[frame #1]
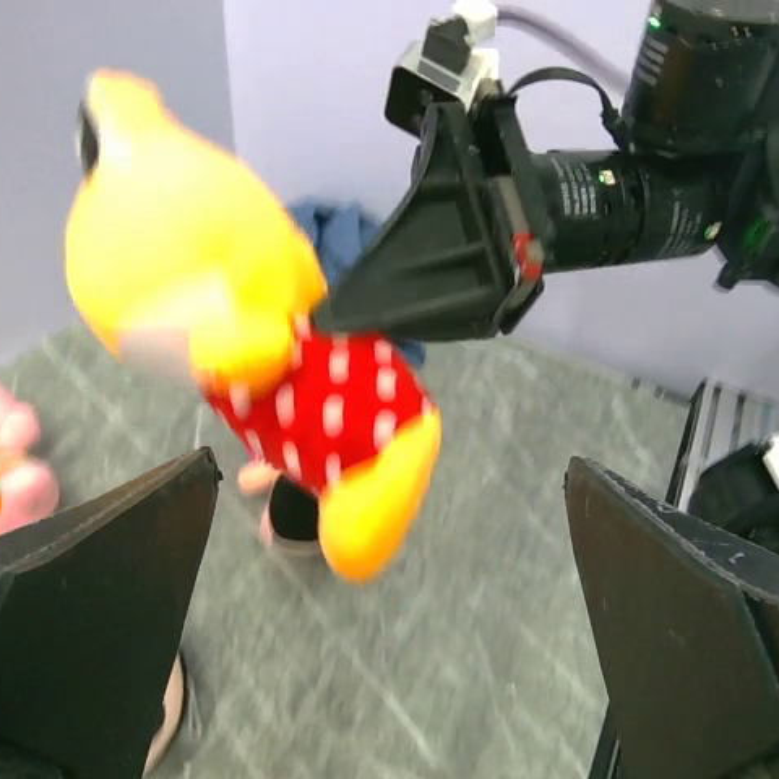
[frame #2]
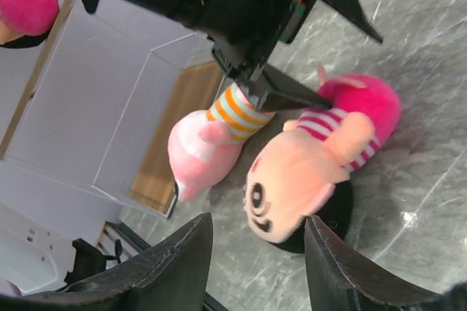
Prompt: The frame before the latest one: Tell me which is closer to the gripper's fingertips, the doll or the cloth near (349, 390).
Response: the cloth

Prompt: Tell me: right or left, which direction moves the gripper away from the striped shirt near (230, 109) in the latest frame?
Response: right

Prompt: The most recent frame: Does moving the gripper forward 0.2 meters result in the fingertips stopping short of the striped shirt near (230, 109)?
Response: yep

